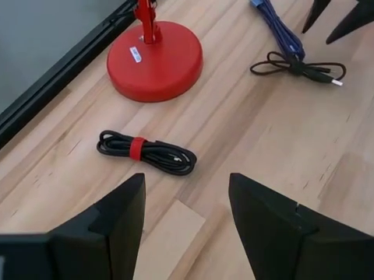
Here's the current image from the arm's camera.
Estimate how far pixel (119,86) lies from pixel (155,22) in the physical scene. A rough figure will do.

10 cm

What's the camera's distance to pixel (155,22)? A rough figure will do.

35 cm

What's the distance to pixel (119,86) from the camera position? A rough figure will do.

36 cm

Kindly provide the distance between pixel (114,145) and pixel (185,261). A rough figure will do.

16 cm

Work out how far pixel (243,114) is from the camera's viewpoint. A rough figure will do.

35 cm

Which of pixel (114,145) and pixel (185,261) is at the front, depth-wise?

pixel (185,261)

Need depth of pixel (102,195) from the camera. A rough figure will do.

31 cm

